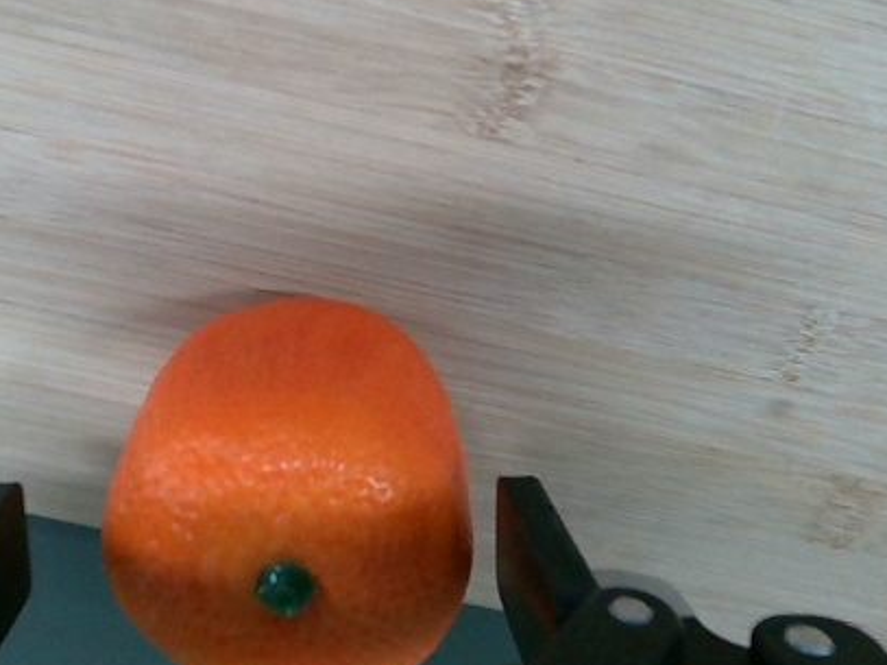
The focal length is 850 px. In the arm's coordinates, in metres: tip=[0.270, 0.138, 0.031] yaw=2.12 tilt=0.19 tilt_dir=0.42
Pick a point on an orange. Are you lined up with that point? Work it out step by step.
Orange: at (288, 493)
Spot straight below the gripper: (265, 538)
Error right in the image ~ 0.006 m
Error up in the image ~ 0.027 m
Image right, in the arm's axes = (cos(yaw), sin(yaw)) = (cos(2.12), sin(2.12)) = (-0.522, 0.853)
Image up, in the arm's axes = (-sin(yaw), cos(yaw)) = (-0.853, -0.522)
Move = error right * image right + error up * image up = 0.006 * (-0.522, 0.853) + 0.027 * (-0.853, -0.522) = (-0.026, -0.009) m
Goal = tip + move = (0.270, 0.138) + (-0.026, -0.009) = (0.244, 0.129) m
Length of the move = sqrt((-0.026)**2 + (-0.009)**2) = 0.028 m
Lined up (within 0.02 m)? 0.028 >= 0.02, so no
